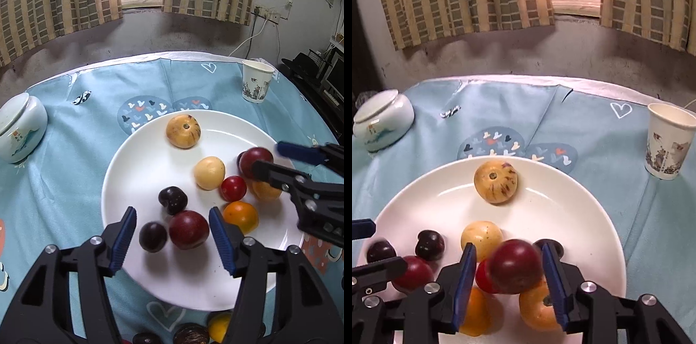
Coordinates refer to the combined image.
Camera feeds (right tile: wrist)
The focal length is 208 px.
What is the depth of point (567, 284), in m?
0.079
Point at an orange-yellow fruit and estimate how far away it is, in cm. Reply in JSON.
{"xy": [539, 307], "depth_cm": 13.1}
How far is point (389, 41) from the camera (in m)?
0.873
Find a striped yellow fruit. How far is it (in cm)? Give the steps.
Location: (495, 181)
Edges: (495, 158), (495, 205)
Span in pixels = 205 - 158 = 47 px
True span ≈ 4.8 cm
Distance from the camera = focal length · true span / span in pixels = 208 · 4.8 / 47 = 21.2 cm
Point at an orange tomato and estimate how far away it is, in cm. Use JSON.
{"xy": [475, 311], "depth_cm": 13.1}
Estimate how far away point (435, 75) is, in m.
1.005
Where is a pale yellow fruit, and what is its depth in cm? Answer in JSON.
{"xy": [482, 237], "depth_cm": 16.8}
